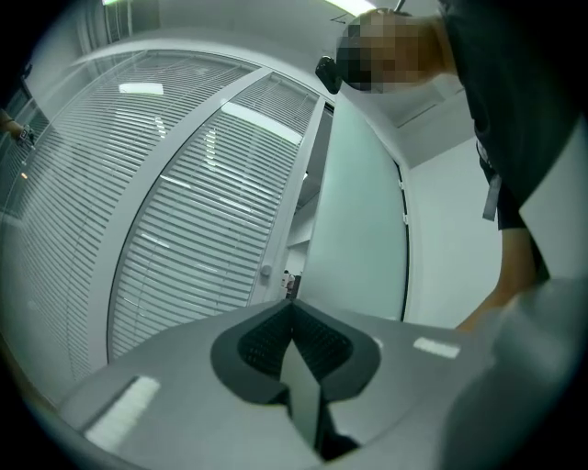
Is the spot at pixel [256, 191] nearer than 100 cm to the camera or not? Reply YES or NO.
YES
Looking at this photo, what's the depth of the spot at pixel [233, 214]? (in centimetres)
38.9 cm
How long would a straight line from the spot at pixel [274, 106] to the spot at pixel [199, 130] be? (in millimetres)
380 mm
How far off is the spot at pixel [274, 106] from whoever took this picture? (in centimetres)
53.3 cm
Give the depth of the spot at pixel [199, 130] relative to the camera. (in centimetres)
37.6 cm
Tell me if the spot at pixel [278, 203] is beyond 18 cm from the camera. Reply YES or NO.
YES
